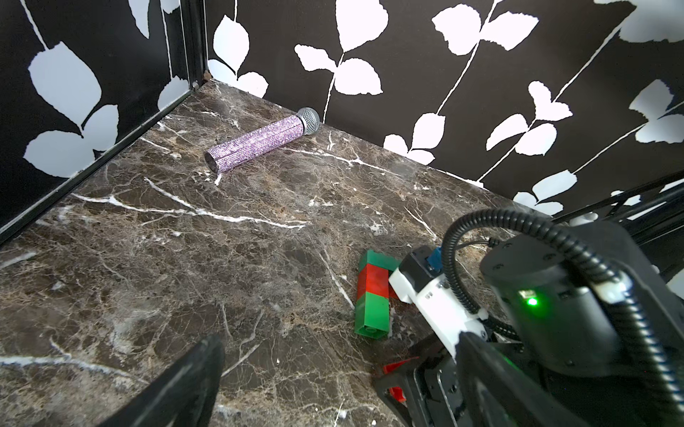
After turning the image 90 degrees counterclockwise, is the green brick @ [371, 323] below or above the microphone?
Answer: Above
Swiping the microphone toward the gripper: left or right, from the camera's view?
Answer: Right
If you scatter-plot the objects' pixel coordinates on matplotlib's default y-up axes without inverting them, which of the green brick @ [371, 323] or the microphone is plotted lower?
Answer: The microphone
